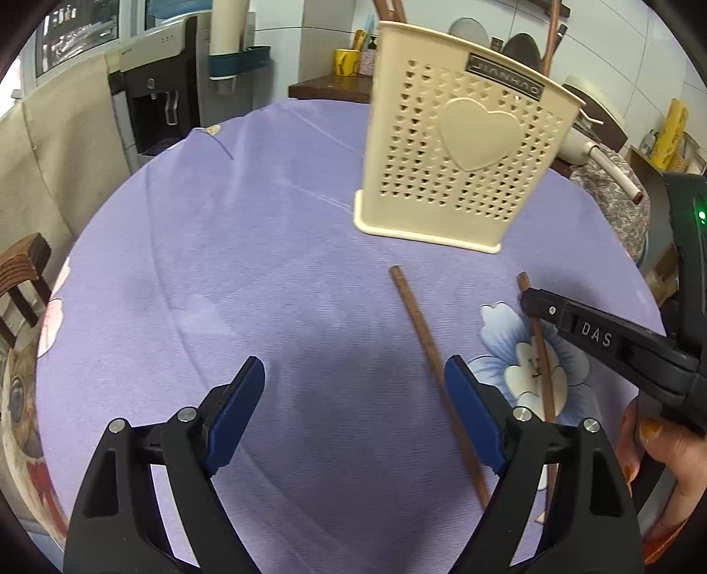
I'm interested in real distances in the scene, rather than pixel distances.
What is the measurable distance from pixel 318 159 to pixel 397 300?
0.190 meters

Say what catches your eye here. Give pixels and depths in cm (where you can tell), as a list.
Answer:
- water dispenser [154,97]
- round table [220,264]: 17.2 cm
- wooden chair [26,259]
- cream perforated utensil holder [464,146]: 14.4 cm

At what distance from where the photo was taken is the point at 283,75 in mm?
602

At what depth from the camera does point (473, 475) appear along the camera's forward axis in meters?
0.107

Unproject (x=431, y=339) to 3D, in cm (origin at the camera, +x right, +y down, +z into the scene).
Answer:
(4.7, 3.2, 15.6)

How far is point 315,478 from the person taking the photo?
4.05 inches

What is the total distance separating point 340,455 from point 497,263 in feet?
0.620

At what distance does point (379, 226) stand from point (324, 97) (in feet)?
1.925

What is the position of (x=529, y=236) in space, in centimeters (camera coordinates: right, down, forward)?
(18.5, -5.3, 24.1)

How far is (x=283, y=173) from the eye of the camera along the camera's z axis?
249 mm

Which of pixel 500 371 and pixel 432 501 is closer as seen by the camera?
pixel 432 501

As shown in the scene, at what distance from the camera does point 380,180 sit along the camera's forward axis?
0.174 meters

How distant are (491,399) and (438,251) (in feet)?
0.490

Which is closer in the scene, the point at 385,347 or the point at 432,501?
the point at 432,501

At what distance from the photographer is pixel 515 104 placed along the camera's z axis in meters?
0.113

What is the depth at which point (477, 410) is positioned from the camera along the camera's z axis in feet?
0.240

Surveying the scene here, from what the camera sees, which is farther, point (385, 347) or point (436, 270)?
point (436, 270)

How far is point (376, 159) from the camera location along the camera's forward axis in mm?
162
